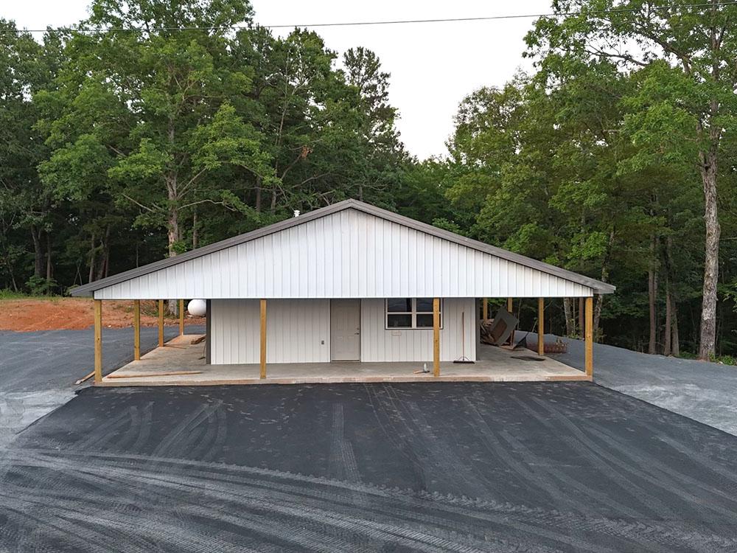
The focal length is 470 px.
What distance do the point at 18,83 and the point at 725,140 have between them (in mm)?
35552

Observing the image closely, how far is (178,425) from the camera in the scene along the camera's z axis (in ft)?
24.1

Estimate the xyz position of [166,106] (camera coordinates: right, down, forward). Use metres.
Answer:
(-8.62, -7.26, 20.22)

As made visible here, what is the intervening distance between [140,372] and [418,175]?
25.5m

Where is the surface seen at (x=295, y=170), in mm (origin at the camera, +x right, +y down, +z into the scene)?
(-4237, -6173, 27609)

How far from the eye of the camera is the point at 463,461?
19.3 feet

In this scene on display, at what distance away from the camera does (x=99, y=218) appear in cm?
3153

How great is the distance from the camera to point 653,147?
14.3m

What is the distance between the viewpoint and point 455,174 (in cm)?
2675

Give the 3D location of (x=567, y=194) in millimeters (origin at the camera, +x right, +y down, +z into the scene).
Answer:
(8061, -3323, 19125)

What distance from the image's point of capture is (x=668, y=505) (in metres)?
4.70

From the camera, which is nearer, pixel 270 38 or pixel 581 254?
pixel 581 254

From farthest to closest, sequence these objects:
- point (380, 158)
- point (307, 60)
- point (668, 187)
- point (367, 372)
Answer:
point (380, 158) → point (307, 60) → point (668, 187) → point (367, 372)

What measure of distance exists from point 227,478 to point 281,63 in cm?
2467

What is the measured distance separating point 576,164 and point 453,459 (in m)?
15.9

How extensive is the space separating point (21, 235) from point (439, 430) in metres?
36.9

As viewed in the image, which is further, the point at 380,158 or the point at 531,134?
the point at 380,158

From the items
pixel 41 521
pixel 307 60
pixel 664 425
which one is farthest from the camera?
pixel 307 60

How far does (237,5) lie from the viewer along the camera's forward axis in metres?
24.2

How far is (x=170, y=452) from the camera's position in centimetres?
620

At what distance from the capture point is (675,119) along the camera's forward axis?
1255 cm

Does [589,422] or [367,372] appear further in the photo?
[367,372]

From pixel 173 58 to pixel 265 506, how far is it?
21201mm
